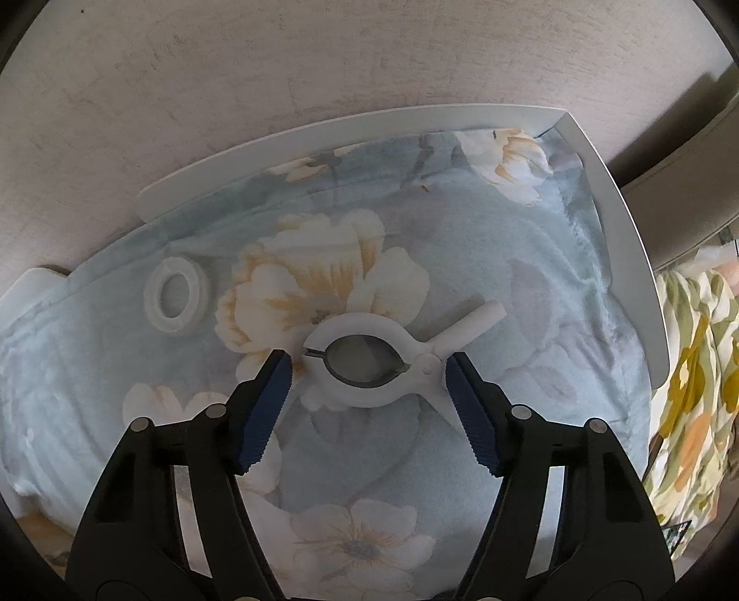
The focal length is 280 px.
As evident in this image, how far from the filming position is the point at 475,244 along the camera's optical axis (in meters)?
0.13

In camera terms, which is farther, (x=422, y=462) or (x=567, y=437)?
(x=422, y=462)

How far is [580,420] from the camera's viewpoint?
0.11 m

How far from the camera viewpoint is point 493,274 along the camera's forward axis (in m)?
0.13

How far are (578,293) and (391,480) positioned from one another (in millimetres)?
139

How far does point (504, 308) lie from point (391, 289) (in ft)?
0.18

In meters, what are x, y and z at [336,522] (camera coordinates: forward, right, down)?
(0.106, -0.015, 0.105)

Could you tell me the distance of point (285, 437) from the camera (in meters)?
0.11

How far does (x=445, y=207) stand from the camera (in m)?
0.14

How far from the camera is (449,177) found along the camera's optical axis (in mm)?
140

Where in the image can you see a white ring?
[177, 295]

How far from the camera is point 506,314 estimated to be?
12.6 cm

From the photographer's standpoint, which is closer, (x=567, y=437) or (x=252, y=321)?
(x=567, y=437)

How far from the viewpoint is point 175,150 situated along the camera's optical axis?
0.10 meters

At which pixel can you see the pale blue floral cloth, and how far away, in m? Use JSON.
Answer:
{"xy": [462, 259], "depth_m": 0.130}

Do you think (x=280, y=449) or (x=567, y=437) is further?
(x=280, y=449)

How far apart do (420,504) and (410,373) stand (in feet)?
0.22

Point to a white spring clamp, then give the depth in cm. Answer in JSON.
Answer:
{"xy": [370, 365], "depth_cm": 12.0}

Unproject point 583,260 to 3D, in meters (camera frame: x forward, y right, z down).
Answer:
(0.132, 0.128, -0.025)

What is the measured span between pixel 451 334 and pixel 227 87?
0.532ft
